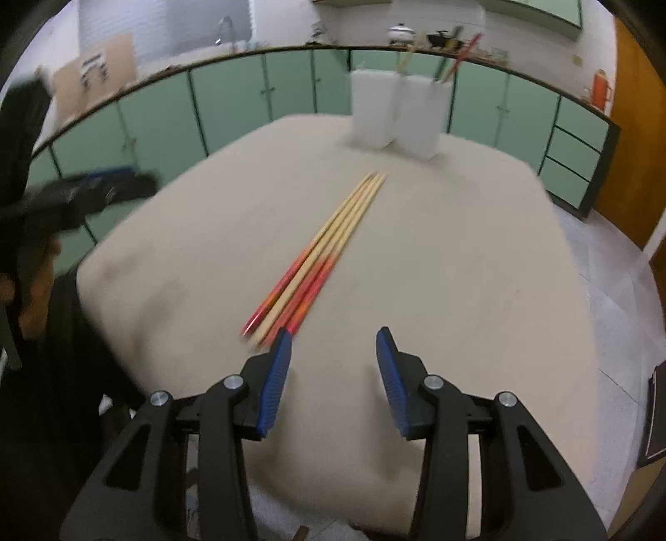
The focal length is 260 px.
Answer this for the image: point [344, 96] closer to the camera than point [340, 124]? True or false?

False

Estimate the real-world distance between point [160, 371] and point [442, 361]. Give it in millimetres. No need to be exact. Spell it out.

One hundred ninety millimetres

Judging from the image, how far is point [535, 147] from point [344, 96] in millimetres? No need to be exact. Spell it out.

One thousand five hundred eighty-eight millimetres

